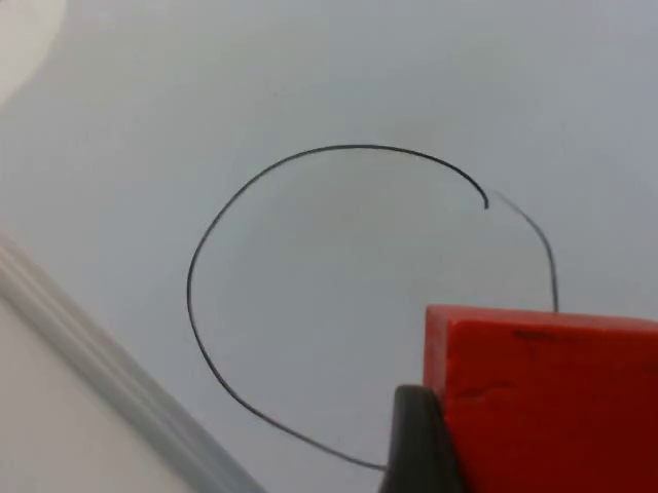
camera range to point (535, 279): 23.8 cm
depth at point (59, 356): 25.3 cm
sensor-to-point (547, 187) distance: 24.2 cm
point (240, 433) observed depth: 23.9 cm
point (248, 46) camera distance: 25.8 cm
